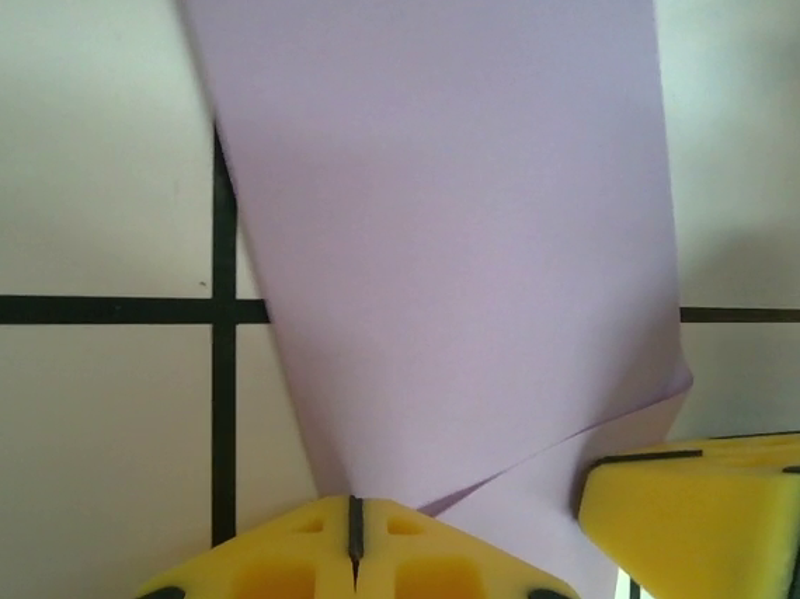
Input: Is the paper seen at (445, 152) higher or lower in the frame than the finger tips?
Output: higher
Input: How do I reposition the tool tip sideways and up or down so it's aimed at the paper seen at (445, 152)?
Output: right by 1.7 cm, up by 5.5 cm
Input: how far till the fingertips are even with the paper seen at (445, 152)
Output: 3.9 cm
